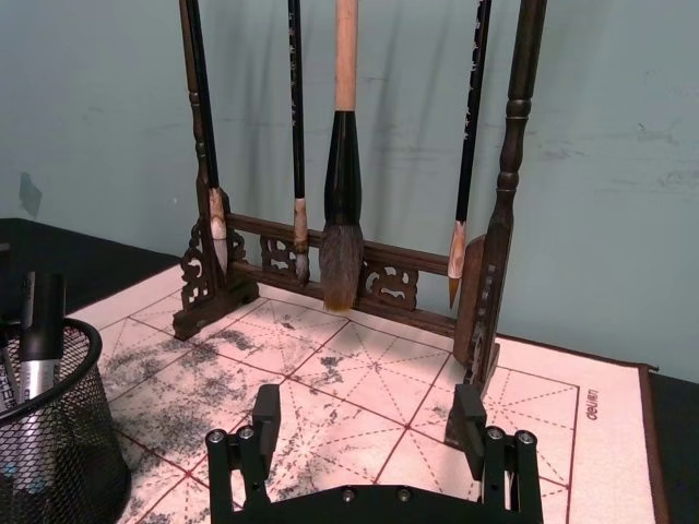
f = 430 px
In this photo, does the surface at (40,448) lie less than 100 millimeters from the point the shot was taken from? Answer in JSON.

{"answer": false}

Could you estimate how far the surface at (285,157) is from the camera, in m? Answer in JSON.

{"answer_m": 0.445}

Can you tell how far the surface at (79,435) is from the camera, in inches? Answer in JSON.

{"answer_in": 7.8}

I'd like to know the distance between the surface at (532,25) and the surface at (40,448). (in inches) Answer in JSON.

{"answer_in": 11.7}

